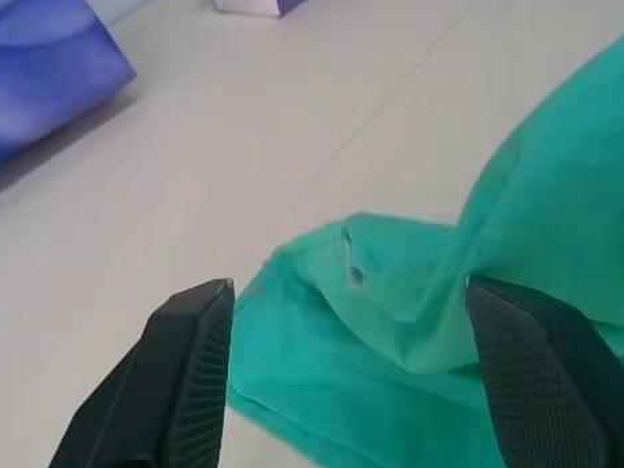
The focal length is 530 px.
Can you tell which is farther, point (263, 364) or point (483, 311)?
point (263, 364)

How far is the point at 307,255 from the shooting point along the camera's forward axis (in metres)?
0.229

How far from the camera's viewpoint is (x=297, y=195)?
0.294m

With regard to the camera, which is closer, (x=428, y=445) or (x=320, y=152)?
(x=428, y=445)

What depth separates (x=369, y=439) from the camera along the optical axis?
0.175 metres

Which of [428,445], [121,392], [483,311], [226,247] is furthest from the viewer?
[226,247]

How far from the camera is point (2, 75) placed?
0.352 m

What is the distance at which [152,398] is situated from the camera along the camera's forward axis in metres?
0.065

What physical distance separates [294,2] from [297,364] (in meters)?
0.409

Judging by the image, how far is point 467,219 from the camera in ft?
0.350

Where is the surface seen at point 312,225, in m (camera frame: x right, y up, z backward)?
(0.000, 0.004, -0.272)

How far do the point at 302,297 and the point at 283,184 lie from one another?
0.099 meters

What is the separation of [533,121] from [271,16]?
0.446 m

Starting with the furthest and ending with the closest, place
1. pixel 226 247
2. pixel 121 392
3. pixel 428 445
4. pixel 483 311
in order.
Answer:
pixel 226 247
pixel 428 445
pixel 483 311
pixel 121 392

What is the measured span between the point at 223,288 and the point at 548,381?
5.4 cm

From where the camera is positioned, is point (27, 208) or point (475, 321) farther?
point (27, 208)

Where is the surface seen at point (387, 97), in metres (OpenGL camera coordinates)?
(0.050, 0.091, -0.354)

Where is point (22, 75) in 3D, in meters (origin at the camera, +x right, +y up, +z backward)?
(-0.199, 0.109, -0.360)

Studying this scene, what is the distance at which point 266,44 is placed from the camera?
17.84 inches

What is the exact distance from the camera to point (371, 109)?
0.346m

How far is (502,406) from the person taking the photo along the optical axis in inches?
3.36

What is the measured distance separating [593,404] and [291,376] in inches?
5.55
